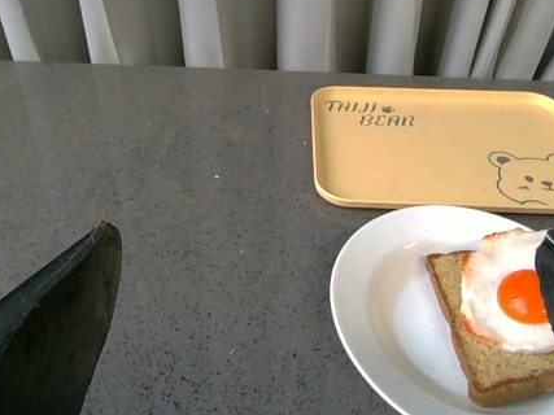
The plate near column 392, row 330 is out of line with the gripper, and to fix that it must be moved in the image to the left.
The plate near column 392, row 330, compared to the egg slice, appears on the left side in the image.
